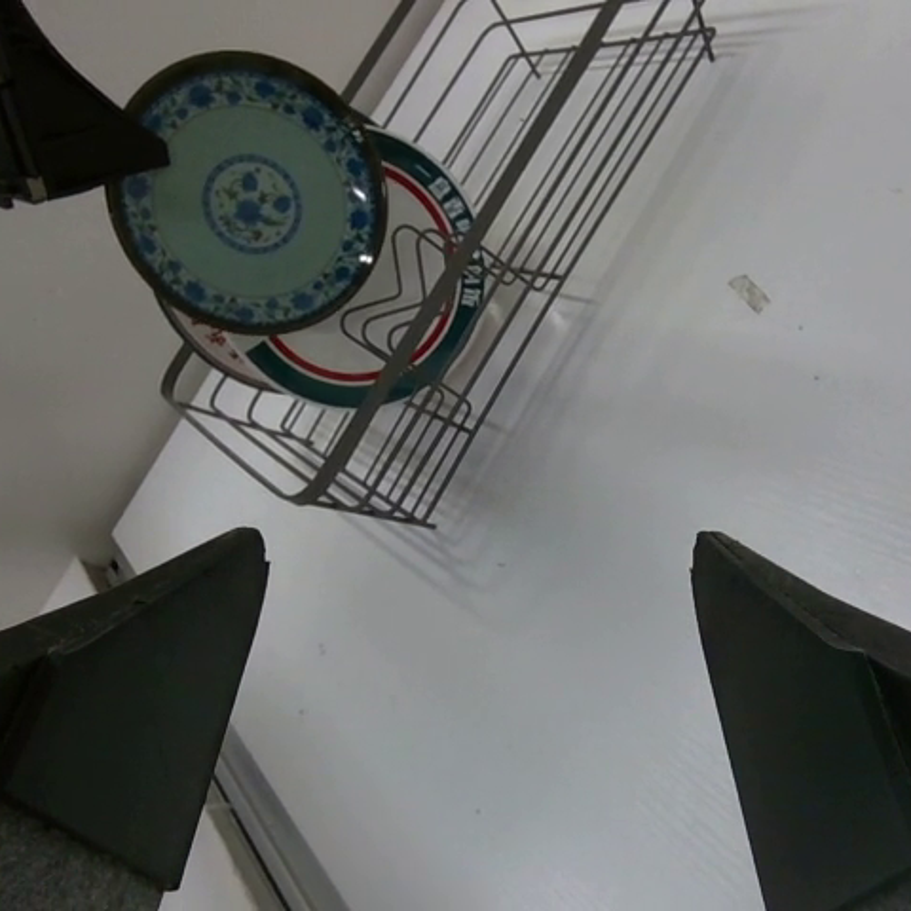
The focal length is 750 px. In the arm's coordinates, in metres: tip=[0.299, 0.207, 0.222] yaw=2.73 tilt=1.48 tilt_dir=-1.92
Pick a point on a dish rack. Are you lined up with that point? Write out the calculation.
Dish rack: pixel (549, 105)
Spot straight below the gripper: (814, 739)
Error right in the image ≈ -0.033 m
Error up in the image ≈ 0.305 m
Image right, in the arm's axes = (cos(yaw), sin(yaw)) = (cos(2.73), sin(2.73)) = (-0.916, 0.400)
Image up, in the arm's axes = (-sin(yaw), cos(yaw)) = (-0.400, -0.916)
Move = error right × image right + error up × image up = -0.033 × (-0.916, 0.400) + 0.305 × (-0.400, -0.916) = (-0.092, -0.293) m
Target = tip + move = (0.299, 0.207) + (-0.092, -0.293) = (0.207, -0.086) m
Distance to move = √((-0.092)² + (-0.293)²) = 0.307 m
Lined up (within 0.02 m)? 0.307 ≥ 0.02, so no
